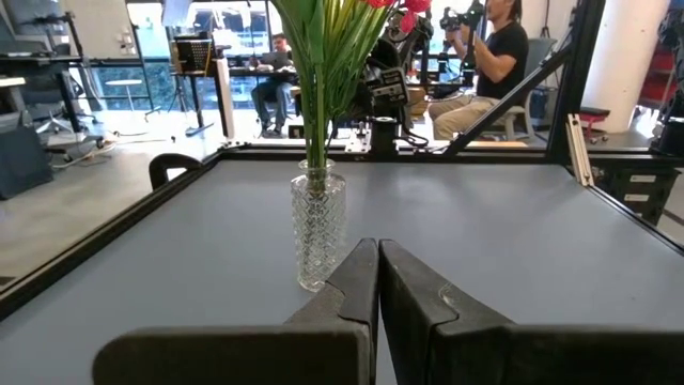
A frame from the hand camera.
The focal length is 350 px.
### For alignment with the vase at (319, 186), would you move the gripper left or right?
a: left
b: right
a

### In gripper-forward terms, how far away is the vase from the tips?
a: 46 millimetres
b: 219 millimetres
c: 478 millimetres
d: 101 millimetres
b

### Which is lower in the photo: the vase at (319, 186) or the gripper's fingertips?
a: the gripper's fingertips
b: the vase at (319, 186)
a

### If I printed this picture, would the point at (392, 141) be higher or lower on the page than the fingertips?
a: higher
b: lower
a

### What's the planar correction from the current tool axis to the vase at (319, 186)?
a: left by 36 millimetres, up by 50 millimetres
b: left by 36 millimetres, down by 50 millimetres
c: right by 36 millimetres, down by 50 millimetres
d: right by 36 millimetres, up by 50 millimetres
b

